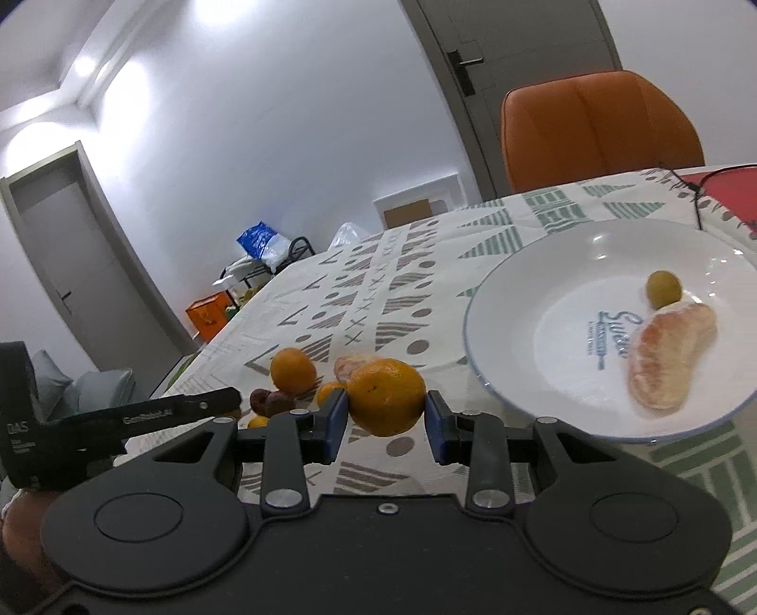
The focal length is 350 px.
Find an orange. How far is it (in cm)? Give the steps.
Pixel: (387, 391)
Edges: (382, 359), (391, 436)
Span in pixels = sqrt((391 - 382)^2 + (436 - 359)^2) = 78 px
Real span: about 3.0 cm
Distance = focal length * real span / span in pixels = 350 * 3.0 / 78 = 13.5 cm
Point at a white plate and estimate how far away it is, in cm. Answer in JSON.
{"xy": [532, 319], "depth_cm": 23.4}
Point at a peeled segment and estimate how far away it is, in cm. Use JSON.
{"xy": [668, 344], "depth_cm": 14.7}
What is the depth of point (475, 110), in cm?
138.8
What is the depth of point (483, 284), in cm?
24.3
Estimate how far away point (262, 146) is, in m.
1.713
